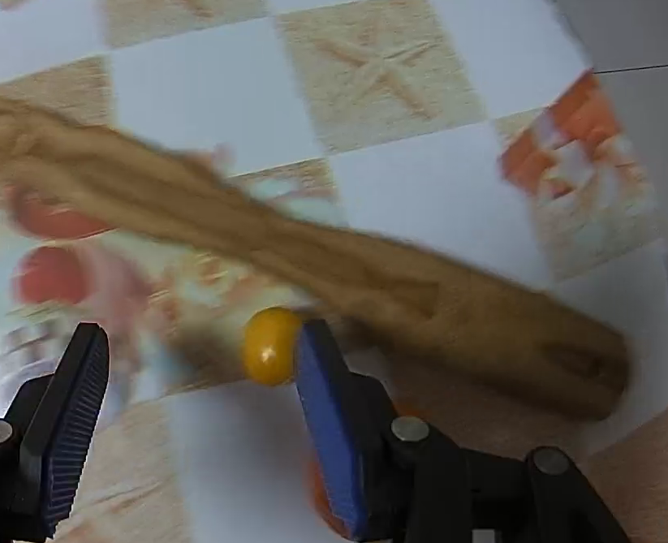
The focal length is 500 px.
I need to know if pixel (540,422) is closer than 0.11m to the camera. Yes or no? no
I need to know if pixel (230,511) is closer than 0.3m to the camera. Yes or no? yes
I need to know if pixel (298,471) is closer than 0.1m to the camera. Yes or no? no
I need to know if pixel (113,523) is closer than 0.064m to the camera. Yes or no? no
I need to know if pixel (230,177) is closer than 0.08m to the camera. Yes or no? no
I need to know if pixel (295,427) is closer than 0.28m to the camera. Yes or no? yes
